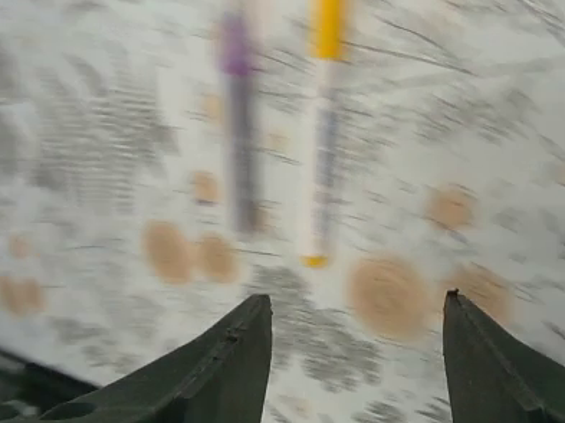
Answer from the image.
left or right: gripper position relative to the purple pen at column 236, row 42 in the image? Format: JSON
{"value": "right"}
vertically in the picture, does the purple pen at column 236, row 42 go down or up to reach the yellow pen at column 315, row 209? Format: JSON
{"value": "down"}
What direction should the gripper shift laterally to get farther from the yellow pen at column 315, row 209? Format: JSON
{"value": "right"}
